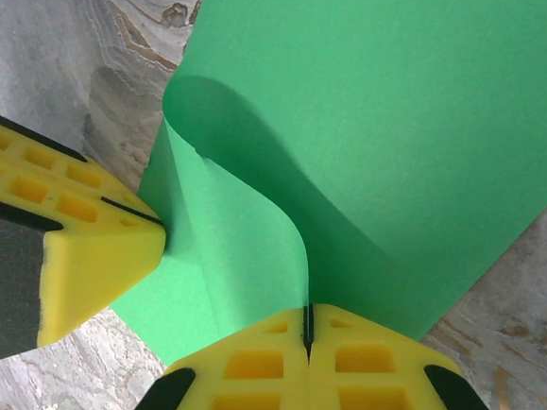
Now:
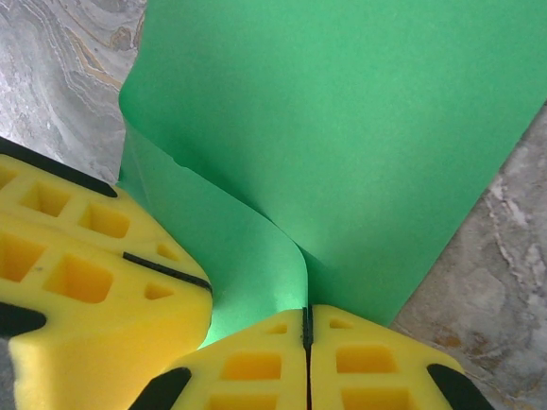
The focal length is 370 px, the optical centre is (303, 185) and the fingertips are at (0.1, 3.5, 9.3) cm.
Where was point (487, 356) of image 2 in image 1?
out of view
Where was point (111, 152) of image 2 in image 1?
[148, 133]
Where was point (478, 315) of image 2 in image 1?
out of view
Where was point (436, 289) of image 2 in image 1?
[508, 279]
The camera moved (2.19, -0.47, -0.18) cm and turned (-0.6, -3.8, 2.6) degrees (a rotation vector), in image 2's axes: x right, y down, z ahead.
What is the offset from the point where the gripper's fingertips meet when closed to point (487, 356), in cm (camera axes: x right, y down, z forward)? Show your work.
Match in image 1: out of view, so can't triangulate
Depth by eye: about 7.5 cm
Right of the camera = (x - centre x) * depth / focal length = (487 - 303) * 7.5 / 370 = 3.7 cm
Down from the camera = (y - centre y) * depth / focal length = (356 - 185) * 7.5 / 370 = 3.5 cm
Offset = (right, down, depth) - fingertips = (3.7, 3.5, 7.5) - (0.1, 3.5, 9.3) = (3.6, 0.0, -1.8) cm
Would the fingertips close on that exact spot? maybe
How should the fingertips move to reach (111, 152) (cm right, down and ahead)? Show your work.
Match in image 1: (148, 133)
Lens distortion: small
Without the rotation = (148, 133) rotated by (0.6, 3.8, -2.6) degrees = (174, 137)
Shift in x = 174 - 111 = 63 px
Pixels from centre = 174 - 303 = -129 px
Depth = (focal length * move right - pixels from centre * move ahead) / shift = (370 * 2.19 - (-129) * (-0.18)) / 63 = (810.3 - 23.22) / 63 = 787.08 / 63 = 12.5 cm
Right of the camera = (x - centre x) * depth / focal length = (111 - 303) * 12.5 / 370 = -6.5 cm
Down from the camera = (y - centre y) * depth / focal length = (152 - 185) * 12.5 / 370 = -1.1 cm
Offset = (right, down, depth) - fingertips = (-6.5, -1.1, 12.5) - (0.1, 3.5, 9.3) = (-6.6, -4.6, 3.2) cm
Would the fingertips close on that exact spot? no
